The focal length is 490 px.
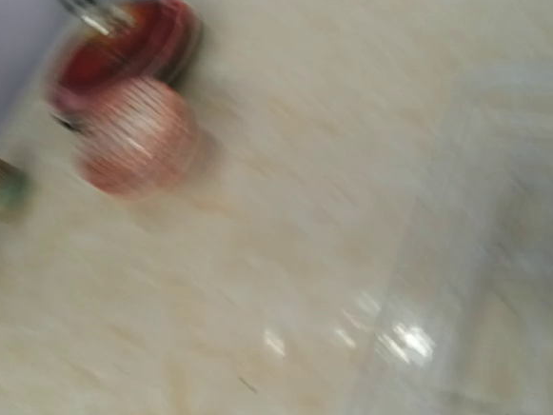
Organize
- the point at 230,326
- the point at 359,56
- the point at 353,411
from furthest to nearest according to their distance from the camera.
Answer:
the point at 359,56 → the point at 230,326 → the point at 353,411

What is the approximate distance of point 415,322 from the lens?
0.320 m

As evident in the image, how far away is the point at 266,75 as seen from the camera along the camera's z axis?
19.57 inches

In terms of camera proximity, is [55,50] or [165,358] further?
[55,50]

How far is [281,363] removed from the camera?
1.136 feet

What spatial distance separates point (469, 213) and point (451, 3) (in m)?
0.229

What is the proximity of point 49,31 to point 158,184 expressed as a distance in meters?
0.544

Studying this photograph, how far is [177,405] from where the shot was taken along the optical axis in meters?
0.364

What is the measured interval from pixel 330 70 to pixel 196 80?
166 millimetres

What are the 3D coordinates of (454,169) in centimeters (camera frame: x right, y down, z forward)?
(13.6, -2.9, 36.0)

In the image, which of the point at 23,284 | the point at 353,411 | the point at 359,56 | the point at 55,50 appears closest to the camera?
the point at 353,411

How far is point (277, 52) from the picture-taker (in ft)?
1.665

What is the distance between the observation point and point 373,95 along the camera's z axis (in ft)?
1.398

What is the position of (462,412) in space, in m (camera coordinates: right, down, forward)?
(0.117, 0.128, 0.281)

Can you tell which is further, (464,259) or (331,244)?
(331,244)

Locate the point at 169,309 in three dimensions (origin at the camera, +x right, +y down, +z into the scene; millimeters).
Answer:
(-92, 89, 409)

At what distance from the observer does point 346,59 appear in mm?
461

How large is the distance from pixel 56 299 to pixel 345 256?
30.9 centimetres

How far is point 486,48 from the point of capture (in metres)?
0.399

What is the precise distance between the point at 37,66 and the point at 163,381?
628 mm

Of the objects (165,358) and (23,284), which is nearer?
(165,358)

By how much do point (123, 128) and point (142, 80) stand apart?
0.188 feet

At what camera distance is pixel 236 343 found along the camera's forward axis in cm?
36.8
